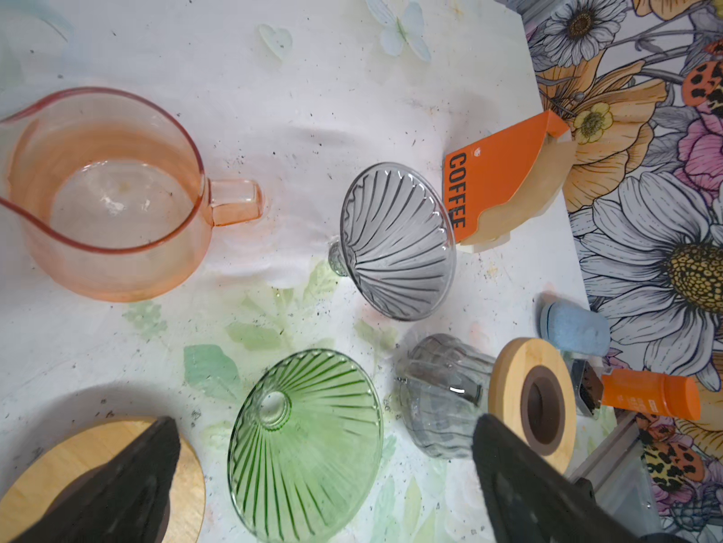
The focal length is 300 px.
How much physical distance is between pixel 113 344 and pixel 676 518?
0.877 metres

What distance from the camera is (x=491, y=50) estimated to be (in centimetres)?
51.2

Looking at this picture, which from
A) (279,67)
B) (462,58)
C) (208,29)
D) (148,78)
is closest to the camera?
(148,78)

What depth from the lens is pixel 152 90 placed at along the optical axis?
213mm

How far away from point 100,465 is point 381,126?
358mm

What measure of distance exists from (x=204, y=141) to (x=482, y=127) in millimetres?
395

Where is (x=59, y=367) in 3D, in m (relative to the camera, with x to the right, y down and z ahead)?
(-0.182, 0.054, 0.166)

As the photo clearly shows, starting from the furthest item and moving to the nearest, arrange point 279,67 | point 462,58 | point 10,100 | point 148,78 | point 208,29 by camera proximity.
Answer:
1. point 462,58
2. point 279,67
3. point 208,29
4. point 148,78
5. point 10,100

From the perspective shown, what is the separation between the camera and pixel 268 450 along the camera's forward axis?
0.209 m

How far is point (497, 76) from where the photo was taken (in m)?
0.511

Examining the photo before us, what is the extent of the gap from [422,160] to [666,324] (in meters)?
0.508

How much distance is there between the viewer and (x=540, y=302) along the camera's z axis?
1.601ft

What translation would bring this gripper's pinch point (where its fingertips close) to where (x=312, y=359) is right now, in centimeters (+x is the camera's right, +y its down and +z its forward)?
(-1.9, 0.2, 9.0)

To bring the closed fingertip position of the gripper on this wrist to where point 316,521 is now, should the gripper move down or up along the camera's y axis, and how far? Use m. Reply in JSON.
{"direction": "down", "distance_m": 0.087}

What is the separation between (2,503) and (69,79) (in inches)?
9.28

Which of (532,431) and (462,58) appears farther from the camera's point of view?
(462,58)

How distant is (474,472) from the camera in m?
0.361

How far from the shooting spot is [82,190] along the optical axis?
0.181 meters

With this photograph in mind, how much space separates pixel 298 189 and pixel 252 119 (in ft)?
0.225

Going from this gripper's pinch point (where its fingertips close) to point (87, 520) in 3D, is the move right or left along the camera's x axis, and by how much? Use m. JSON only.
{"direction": "left", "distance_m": 0.043}

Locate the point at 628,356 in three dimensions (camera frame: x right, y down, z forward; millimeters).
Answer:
(473, 140, 610)

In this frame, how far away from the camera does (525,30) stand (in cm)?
64.0

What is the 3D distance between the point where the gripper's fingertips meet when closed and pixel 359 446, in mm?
120

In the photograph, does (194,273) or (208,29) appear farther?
(208,29)

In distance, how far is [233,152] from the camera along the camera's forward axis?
244 mm

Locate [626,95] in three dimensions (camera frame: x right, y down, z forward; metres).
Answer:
(0.441, -0.278, 0.558)

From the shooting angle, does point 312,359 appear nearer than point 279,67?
Yes
